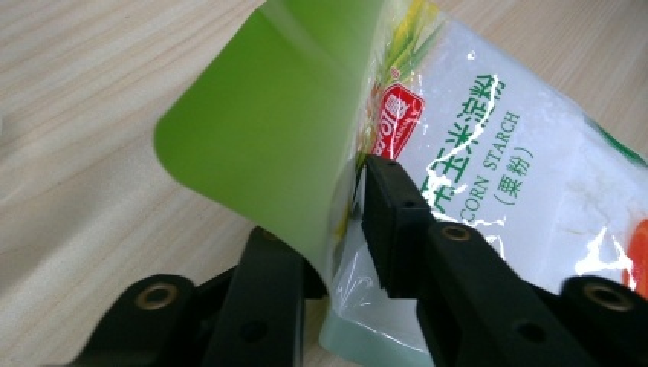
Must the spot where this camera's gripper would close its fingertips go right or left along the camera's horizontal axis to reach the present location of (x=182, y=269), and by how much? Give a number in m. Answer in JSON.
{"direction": "left", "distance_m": 0.057}

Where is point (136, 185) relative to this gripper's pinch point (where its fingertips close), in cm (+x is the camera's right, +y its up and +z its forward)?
(-7.5, 0.1, 0.3)

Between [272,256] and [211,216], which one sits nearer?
[272,256]

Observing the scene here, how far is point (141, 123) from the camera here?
12.1 centimetres

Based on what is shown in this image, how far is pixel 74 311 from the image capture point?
0.10m

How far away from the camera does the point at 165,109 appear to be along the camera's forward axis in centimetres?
12.4

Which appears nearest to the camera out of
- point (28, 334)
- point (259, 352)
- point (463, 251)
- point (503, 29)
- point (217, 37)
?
point (259, 352)

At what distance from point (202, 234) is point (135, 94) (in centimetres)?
5.9

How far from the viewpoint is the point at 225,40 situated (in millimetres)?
139

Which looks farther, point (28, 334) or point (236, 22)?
point (236, 22)

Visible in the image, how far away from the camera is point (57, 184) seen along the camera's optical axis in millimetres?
108

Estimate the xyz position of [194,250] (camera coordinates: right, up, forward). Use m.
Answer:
(-0.045, -0.023, 0.114)

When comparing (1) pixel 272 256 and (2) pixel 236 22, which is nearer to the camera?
(1) pixel 272 256

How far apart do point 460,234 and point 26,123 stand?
0.14 m

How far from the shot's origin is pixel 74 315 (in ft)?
0.33

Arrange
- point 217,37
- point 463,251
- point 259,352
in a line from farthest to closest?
point 217,37
point 463,251
point 259,352

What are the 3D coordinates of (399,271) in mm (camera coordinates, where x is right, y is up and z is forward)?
(18, -21, 80)

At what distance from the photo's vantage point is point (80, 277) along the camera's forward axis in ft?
0.34

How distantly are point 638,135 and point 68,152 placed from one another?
0.930ft

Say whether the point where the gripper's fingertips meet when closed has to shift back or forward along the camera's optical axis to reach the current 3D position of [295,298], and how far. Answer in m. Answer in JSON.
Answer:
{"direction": "back", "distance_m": 0.054}

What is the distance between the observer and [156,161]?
0.12 m

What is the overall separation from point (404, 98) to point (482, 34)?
0.293 ft

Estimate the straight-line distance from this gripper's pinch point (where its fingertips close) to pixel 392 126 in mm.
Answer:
32

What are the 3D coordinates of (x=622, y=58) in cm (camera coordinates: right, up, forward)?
(19.1, 8.0, 21.1)

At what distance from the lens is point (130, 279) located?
0.11 m
